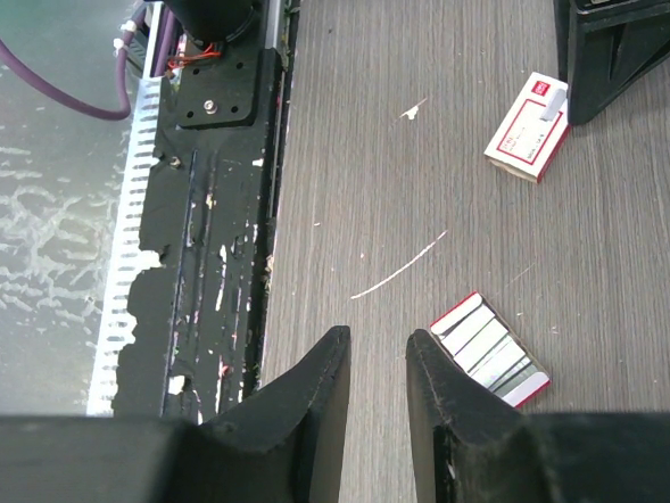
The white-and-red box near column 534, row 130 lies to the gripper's right.
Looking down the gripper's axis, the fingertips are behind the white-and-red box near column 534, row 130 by eight inches.
